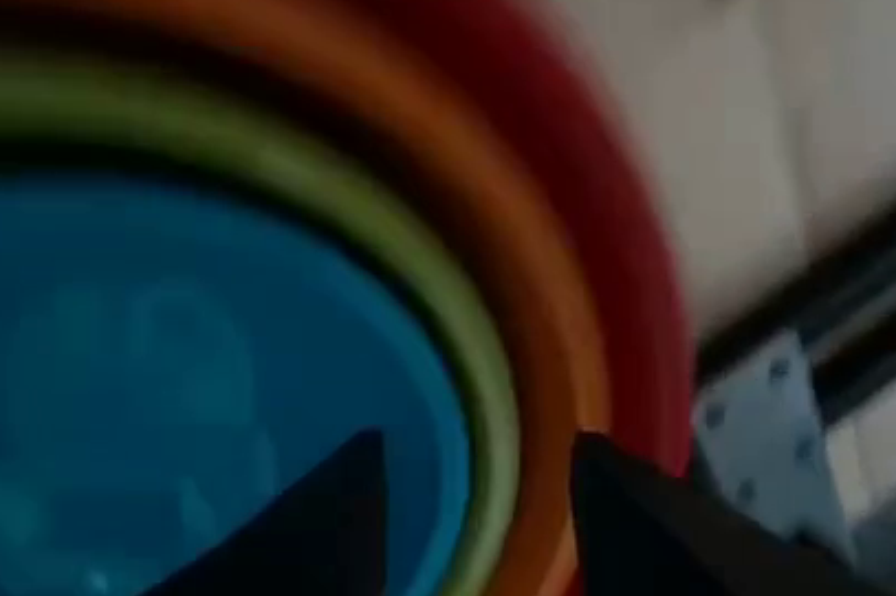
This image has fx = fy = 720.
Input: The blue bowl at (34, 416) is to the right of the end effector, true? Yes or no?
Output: No
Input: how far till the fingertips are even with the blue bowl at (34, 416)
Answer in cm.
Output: About 4.7 centimeters
